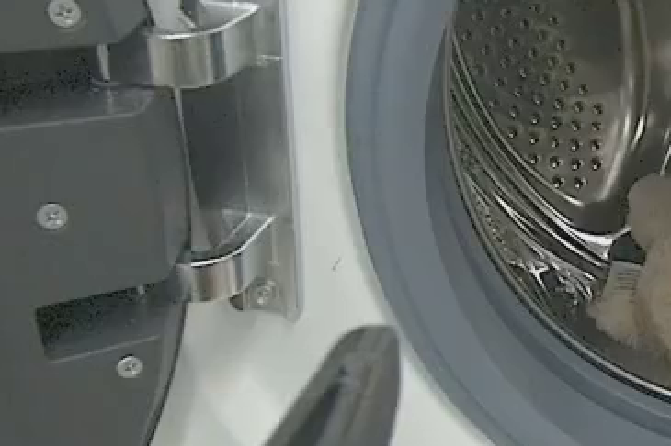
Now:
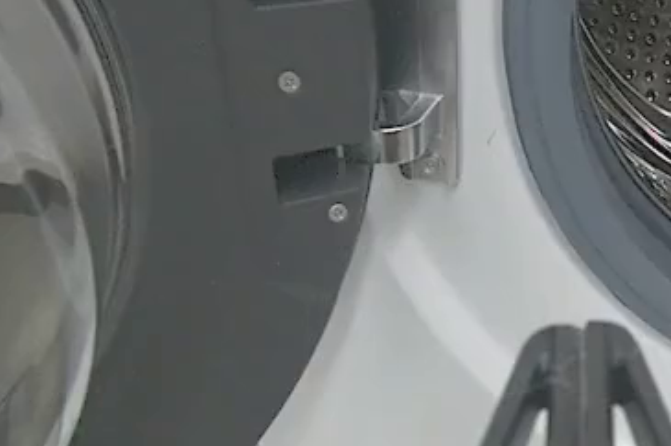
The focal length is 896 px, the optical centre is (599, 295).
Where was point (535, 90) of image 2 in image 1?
[386, 211]
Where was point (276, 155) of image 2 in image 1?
[39, 304]
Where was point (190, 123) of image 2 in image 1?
out of view
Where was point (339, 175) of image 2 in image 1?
[136, 318]
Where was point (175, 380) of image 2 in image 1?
out of view
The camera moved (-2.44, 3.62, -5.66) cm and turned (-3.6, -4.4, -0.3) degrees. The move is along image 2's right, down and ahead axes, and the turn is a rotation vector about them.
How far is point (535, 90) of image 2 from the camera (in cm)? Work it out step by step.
In image 1: (386, 211)
Lens distortion: small
With the camera's turn undone = (386, 211) rotated by (3.6, 4.4, 0.3) degrees = (457, 155)
Shift in x = 457 - 535 = -78 px
Pixels from centre = 457 - 599 = -142 px
Depth = (focal length × move right - pixels from centre × move ahead) / shift = (896 × (-2.44) - (-142) × (-5.66)) / (-78) = (-2186.24 - 803.72) / (-78) = -2989.96 / (-78) = 38.3 cm
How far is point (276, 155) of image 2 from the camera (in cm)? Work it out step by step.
In image 1: (39, 304)
Lens distortion: small
With the camera's turn undone = (39, 304) rotated by (3.6, 4.4, 0.3) degrees = (130, 246)
Shift in x = 130 - 276 = -146 px
Pixels from centre = 130 - 599 = -469 px
Depth = (focal length × move right - pixels from centre × move ahead) / shift = (896 × (-2.44) - (-469) × (-5.66)) / (-146) = (-2186.24 - 2654.54) / (-146) = -4840.78 / (-146) = 33.2 cm
